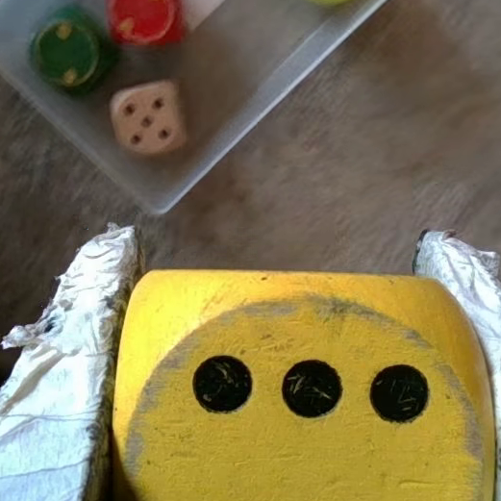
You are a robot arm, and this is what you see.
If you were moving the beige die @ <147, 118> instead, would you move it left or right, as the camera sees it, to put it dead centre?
right
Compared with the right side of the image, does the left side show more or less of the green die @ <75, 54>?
more
